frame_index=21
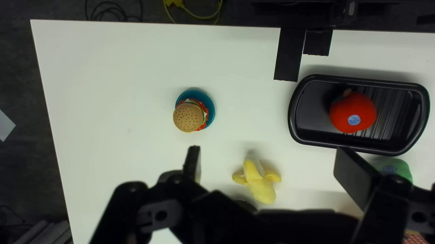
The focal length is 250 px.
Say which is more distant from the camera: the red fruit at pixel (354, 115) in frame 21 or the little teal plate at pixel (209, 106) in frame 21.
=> little teal plate
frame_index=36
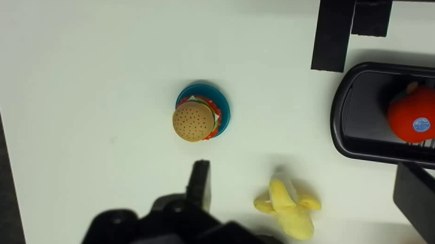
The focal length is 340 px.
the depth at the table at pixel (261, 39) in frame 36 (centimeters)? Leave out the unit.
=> 55.1
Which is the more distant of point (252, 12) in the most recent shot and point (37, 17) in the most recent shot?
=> point (37, 17) in the most recent shot
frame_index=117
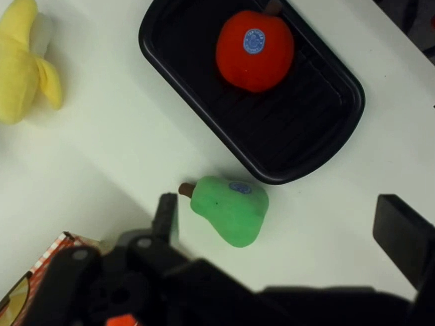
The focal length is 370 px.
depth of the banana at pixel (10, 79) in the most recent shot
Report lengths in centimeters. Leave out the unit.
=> 35.3
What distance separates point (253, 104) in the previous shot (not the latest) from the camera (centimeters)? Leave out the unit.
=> 58.7
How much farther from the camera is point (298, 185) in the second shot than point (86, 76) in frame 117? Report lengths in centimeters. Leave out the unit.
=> 19.5
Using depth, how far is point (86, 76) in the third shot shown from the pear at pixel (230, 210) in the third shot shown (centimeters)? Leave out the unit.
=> 22.3
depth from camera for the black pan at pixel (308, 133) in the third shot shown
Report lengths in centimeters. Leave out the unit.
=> 42.3
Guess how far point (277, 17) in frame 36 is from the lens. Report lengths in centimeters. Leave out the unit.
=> 53.5
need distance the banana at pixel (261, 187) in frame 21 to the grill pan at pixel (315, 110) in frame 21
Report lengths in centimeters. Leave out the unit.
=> 21.1
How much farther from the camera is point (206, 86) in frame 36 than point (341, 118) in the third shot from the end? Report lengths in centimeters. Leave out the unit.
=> 12.1
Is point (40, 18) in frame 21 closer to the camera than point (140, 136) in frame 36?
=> no
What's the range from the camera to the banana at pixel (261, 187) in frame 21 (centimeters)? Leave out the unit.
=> 56.9
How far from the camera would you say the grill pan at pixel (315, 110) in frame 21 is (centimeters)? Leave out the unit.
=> 54.4
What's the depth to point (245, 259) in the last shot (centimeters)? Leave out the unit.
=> 42.5
